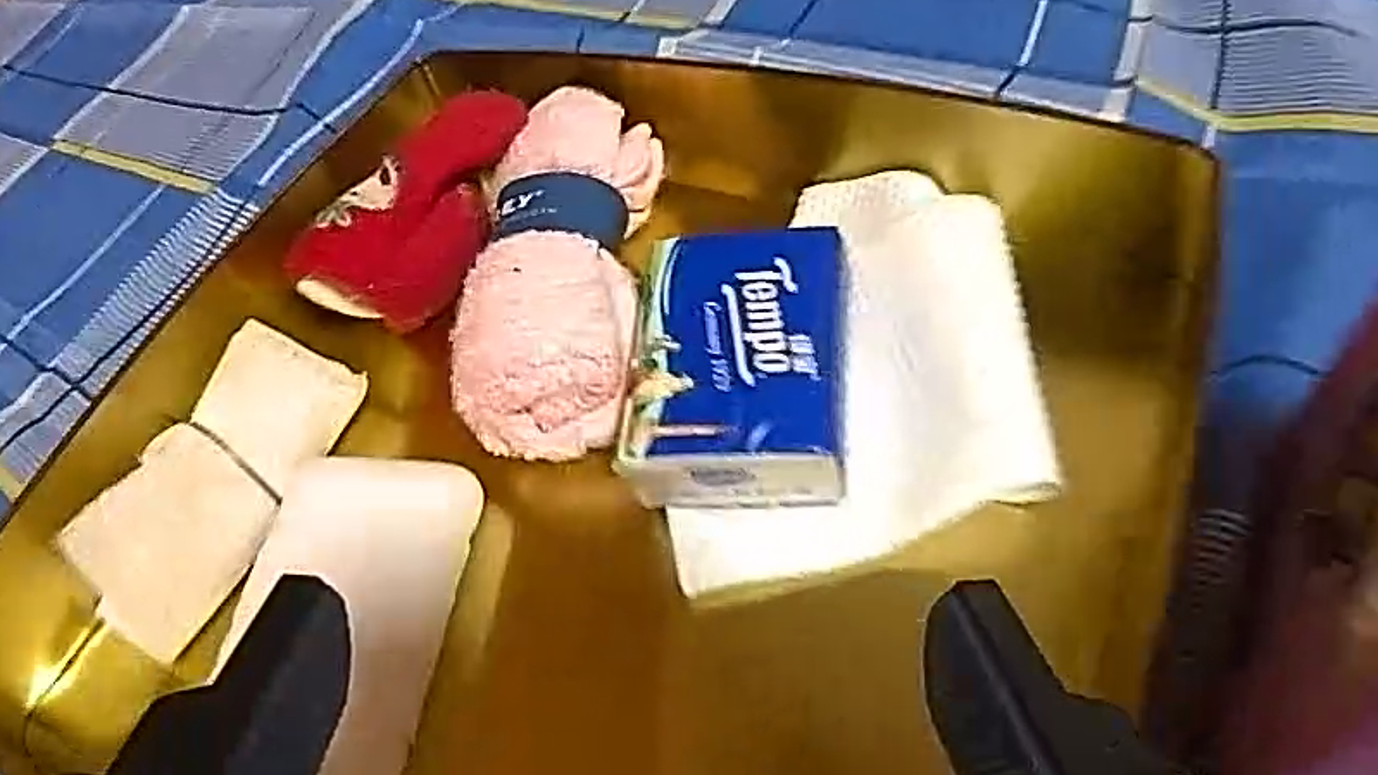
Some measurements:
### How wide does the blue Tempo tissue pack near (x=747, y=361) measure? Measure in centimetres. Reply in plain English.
The real-world width of the blue Tempo tissue pack near (x=747, y=361) is close to 4.8 centimetres.

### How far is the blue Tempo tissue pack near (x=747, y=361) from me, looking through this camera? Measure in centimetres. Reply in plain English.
From where the picture was taken, the blue Tempo tissue pack near (x=747, y=361) is about 25.3 centimetres away.

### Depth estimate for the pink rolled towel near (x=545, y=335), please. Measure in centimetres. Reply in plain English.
The depth of the pink rolled towel near (x=545, y=335) is 27.0 centimetres.

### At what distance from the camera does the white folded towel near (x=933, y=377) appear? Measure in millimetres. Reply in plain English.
Relative to the camera, the white folded towel near (x=933, y=377) sits at a depth of 257 millimetres.

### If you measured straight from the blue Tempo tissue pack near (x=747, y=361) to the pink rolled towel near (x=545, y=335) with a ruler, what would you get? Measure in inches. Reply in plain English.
As the crow flies, the blue Tempo tissue pack near (x=747, y=361) to the pink rolled towel near (x=545, y=335) is 2.1 inches.

